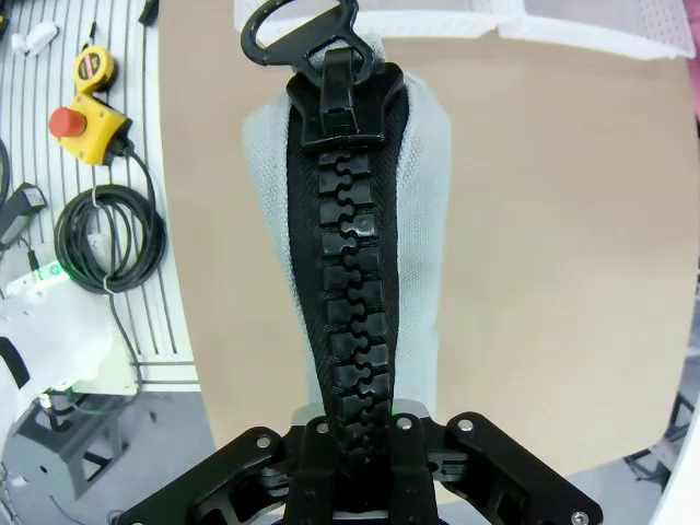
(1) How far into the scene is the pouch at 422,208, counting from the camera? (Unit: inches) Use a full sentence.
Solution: The z-distance from the camera to the pouch at 422,208 is 4.4 inches.
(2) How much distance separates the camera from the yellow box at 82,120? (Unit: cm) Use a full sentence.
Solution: Seen from the camera, the yellow box at 82,120 lies at a depth of 38.3 centimetres.
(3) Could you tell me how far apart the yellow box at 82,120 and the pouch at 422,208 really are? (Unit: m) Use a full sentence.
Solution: The actual distance between the yellow box at 82,120 and the pouch at 422,208 is close to 0.471 metres.
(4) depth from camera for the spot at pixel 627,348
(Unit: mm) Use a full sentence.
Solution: Seen from the camera, the spot at pixel 627,348 lies at a depth of 378 millimetres.
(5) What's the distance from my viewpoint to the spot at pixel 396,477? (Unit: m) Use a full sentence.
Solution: The estimated depth of the spot at pixel 396,477 from the camera is 0.080 metres.
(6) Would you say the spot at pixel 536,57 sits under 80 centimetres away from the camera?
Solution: Yes.
